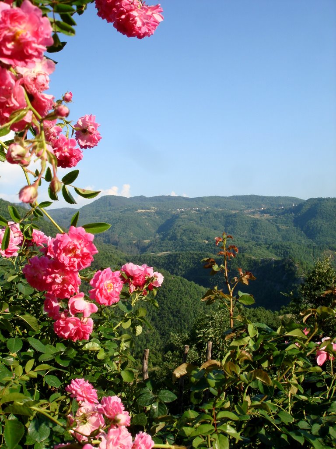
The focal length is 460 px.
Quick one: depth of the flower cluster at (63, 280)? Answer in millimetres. Approximately 465 mm.
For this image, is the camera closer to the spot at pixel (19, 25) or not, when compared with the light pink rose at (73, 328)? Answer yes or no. Yes
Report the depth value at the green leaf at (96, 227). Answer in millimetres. The green leaf at (96, 227) sits about 467 mm away.
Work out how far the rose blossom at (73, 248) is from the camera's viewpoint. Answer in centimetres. Its depth is about 44.6 cm.
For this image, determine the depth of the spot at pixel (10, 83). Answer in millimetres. The camera is 331 mm from the spot at pixel (10, 83).
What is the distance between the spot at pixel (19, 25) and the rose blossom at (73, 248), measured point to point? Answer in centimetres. I get 20.8 cm.
